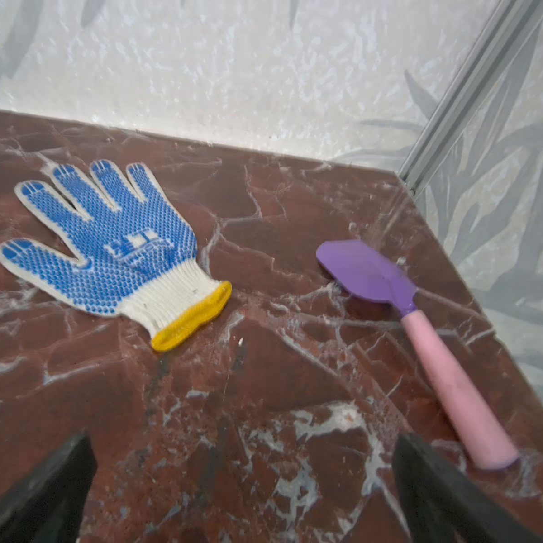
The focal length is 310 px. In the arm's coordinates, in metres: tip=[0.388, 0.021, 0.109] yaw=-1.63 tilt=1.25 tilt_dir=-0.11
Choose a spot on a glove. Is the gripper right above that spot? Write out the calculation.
Glove: pixel (135, 274)
Going straight down, the gripper lands at: (208, 508)
Gap right in the picture ~ -0.069 m
Gap up in the picture ~ 0.138 m
Picture right, in the arm's axes = (cos(yaw), sin(yaw)) = (cos(-1.63), sin(-1.63)) = (-0.059, -0.998)
Picture up, in the arm's axes = (-sin(yaw), cos(yaw)) = (0.998, -0.059)
Move = gap right * picture right + gap up * picture up = -0.069 * (-0.059, -0.998) + 0.138 * (0.998, -0.059) = (0.142, 0.061) m
New position = tip + move = (0.388, 0.021) + (0.142, 0.061) = (0.530, 0.082) m
Distance to move = sqrt(0.142**2 + 0.061**2) = 0.155 m
Lined up (within 0.02 m)? 0.155 >= 0.02, so no
